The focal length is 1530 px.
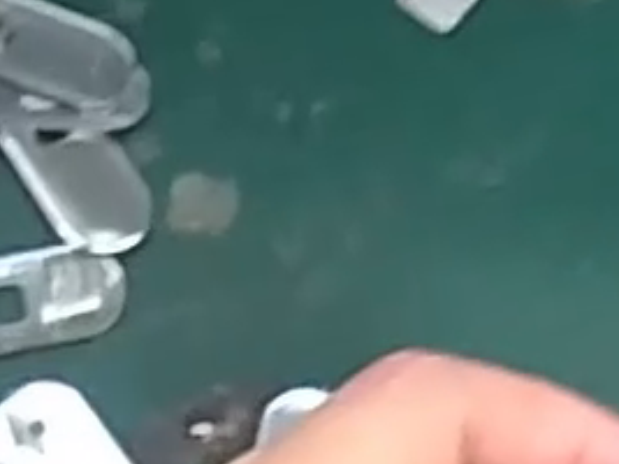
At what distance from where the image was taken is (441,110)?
31.5 cm

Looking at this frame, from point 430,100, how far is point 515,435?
0.131 m

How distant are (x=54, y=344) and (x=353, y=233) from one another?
0.205 ft

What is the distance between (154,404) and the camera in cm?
27.9

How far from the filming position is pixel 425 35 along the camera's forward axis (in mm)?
321

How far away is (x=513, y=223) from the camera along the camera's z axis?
1.007 ft

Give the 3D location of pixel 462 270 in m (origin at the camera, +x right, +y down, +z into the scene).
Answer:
(0.029, 0.007, 0.302)

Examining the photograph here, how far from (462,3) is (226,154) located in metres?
0.062

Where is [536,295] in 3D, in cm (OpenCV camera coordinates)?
(4.3, 1.2, 30.2)

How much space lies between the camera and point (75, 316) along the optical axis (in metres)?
0.284

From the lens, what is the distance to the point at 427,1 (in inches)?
12.71

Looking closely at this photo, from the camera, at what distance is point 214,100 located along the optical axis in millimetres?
307

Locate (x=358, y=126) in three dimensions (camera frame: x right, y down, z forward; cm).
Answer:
(1.0, -2.1, 31.1)

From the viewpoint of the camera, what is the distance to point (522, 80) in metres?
0.320

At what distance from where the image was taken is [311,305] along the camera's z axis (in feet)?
0.965
